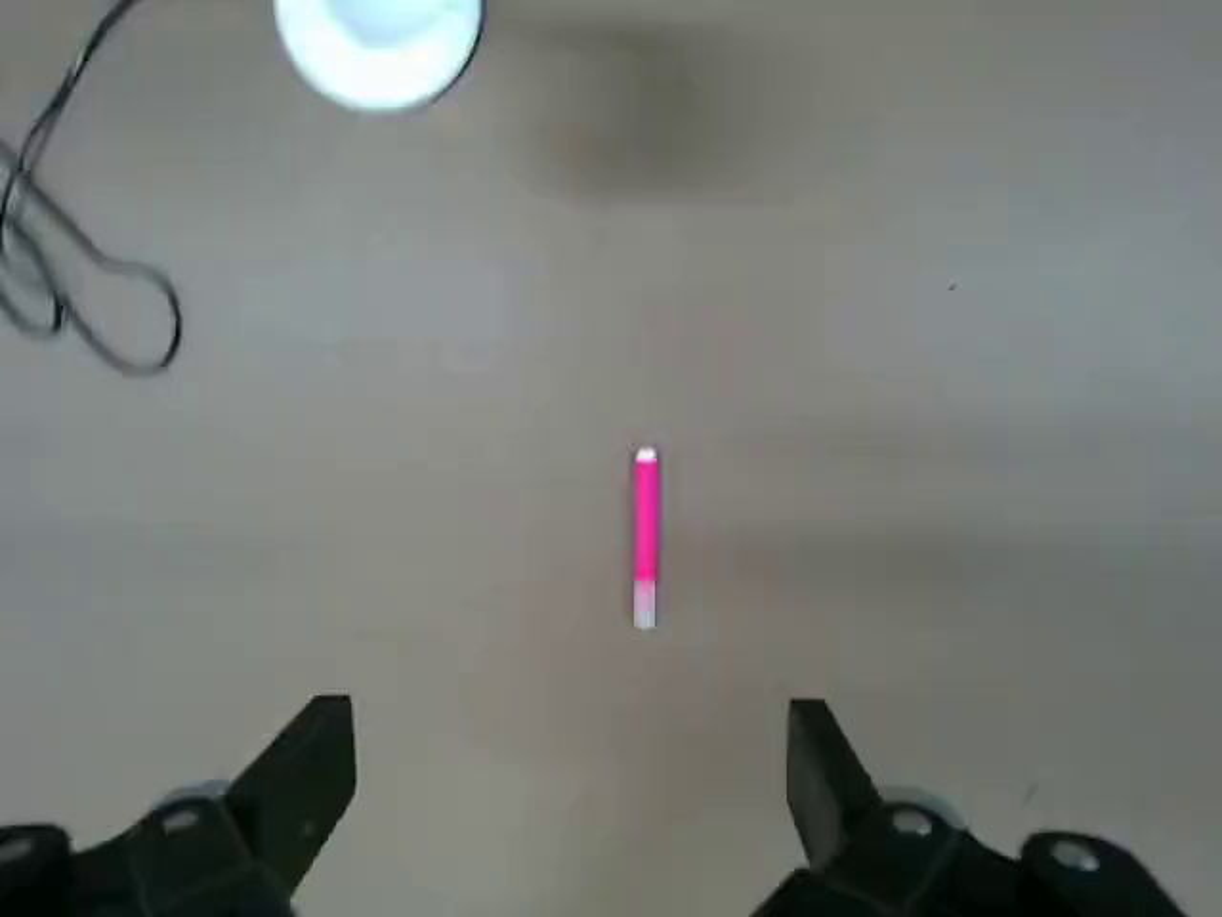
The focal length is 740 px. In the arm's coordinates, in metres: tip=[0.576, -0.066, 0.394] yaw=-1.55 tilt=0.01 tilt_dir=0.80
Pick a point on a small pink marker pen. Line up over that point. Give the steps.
Small pink marker pen: at (646, 472)
Where the gripper would land: (617, 475)
Gap right in the image: about 0.021 m
Gap up in the image: about 0.003 m
Image right, in the arm's axes = (cos(yaw), sin(yaw)) = (cos(-1.55), sin(-1.55)) = (0.021, -1.000)
Image up, in the arm's axes = (-sin(yaw), cos(yaw)) = (1.000, 0.021)
Move = gap right * image right + gap up * image up = 0.021 * (0.021, -1.000) + 0.003 * (1.000, 0.021) = (0.003, -0.021) m
Goal = tip + move = (0.576, -0.066) + (0.003, -0.021) = (0.579, -0.087) m
Length of the move = sqrt(0.003^2 + (-0.021)^2) = 0.021 m
Lined up already (within 0.02 m)? 0.021 >= 0.02, so no
